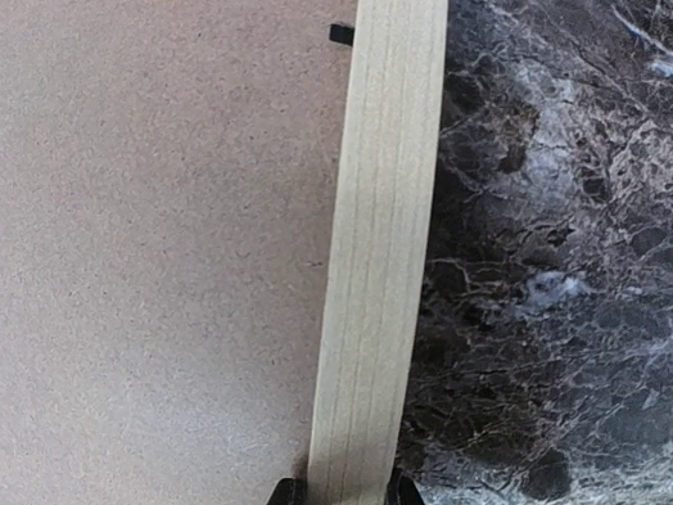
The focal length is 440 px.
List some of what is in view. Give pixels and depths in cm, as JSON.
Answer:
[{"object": "rail", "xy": [380, 221], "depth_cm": 8.5}, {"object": "board", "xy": [138, 248], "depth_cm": 9.9}]

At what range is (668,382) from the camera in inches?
3.77

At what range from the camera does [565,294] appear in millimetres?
100

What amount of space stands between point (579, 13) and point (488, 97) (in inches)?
1.52

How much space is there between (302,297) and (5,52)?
122 millimetres

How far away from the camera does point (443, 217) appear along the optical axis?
4.10 inches

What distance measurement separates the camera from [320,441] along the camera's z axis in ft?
0.289

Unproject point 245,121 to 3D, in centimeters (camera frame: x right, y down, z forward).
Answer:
(-2.0, -3.0, 9.5)

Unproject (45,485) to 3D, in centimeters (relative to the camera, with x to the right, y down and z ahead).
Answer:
(-9.6, 7.5, 10.8)

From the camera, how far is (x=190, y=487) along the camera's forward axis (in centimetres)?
10.2

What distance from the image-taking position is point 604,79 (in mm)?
95

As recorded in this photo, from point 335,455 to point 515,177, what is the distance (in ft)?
0.253

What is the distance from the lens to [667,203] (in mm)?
94

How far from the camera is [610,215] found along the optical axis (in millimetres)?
97

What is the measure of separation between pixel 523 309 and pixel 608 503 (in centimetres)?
7.1
